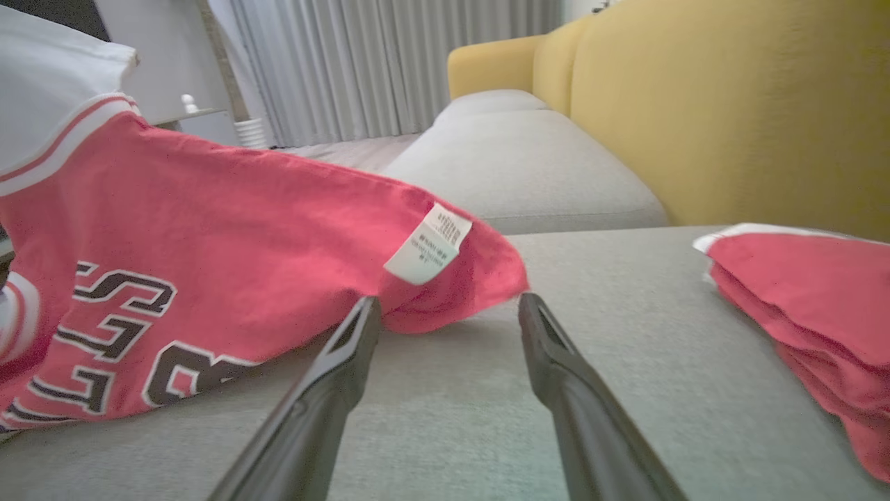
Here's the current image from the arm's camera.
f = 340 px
1. How far does the care label seen at column 429, row 242 extend at its longest? A rough figure will do.
Roughly 5 centimeters.
